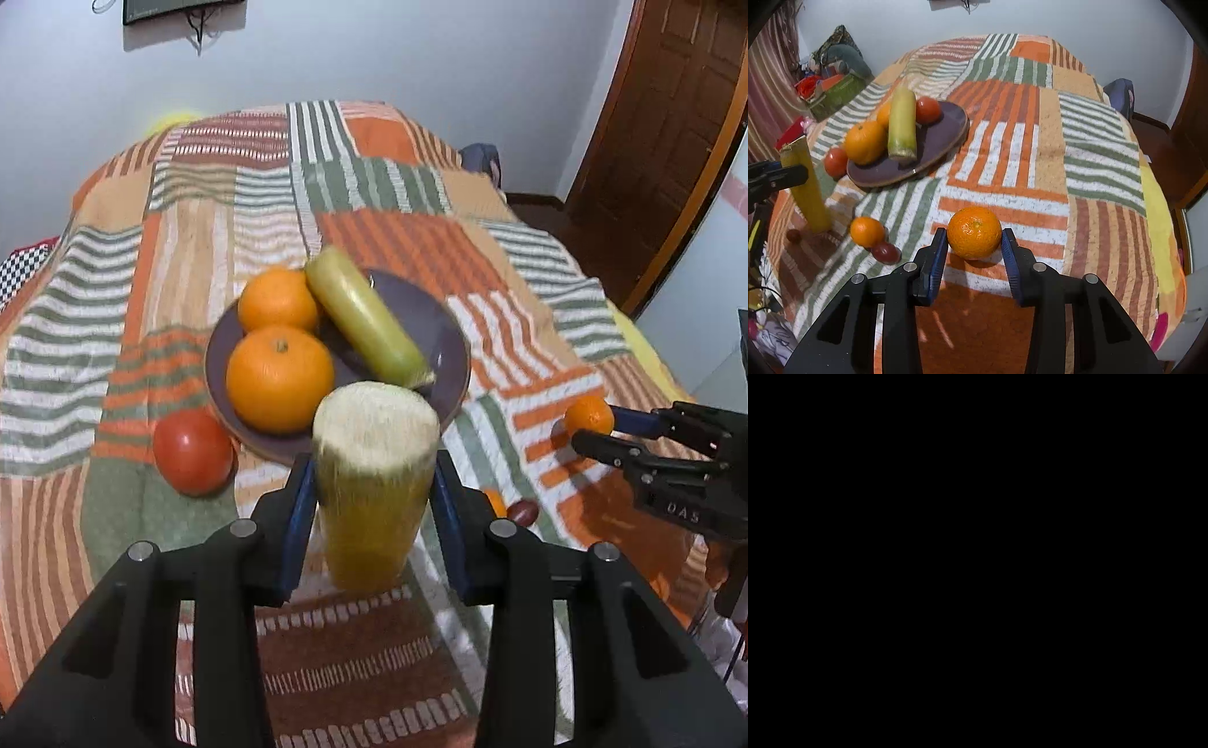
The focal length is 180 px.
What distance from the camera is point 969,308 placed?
0.11 m

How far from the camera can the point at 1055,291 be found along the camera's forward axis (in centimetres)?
5.9

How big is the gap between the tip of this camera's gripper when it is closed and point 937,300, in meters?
0.06

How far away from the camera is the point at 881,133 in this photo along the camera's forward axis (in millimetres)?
215

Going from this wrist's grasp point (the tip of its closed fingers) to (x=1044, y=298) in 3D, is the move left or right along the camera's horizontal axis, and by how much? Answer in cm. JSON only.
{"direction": "right", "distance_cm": 2.7}

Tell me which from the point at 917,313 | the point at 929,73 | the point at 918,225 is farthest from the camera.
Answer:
the point at 929,73

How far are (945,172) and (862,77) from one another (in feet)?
5.55

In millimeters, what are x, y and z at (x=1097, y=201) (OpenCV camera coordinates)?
(122, 11, 143)

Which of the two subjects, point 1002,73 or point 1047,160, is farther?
point 1002,73

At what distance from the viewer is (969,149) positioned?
0.21m

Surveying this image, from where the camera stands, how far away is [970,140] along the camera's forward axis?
0.21 metres

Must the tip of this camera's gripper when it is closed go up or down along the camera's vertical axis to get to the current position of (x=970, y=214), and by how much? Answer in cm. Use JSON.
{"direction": "up", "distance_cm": 2.1}

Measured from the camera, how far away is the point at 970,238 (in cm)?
10.6

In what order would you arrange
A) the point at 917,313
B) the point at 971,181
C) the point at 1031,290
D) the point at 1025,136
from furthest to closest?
1. the point at 1025,136
2. the point at 971,181
3. the point at 917,313
4. the point at 1031,290

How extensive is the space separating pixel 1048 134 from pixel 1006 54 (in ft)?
1.15

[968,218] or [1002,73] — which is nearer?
[968,218]

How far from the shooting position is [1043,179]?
16.9cm

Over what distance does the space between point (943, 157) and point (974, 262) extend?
0.403 feet

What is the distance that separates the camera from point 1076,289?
0.06 m

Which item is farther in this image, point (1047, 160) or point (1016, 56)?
point (1016, 56)

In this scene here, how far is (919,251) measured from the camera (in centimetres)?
9.2

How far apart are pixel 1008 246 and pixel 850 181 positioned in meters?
0.23

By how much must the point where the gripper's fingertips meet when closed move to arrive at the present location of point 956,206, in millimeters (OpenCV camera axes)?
(-16, -22, 31)

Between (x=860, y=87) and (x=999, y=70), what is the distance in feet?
5.06

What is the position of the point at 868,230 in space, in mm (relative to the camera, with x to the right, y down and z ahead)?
(-93, 35, 137)

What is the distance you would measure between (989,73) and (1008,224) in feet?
1.25

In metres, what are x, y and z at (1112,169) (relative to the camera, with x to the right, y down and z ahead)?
(0.169, -0.026, 0.167)
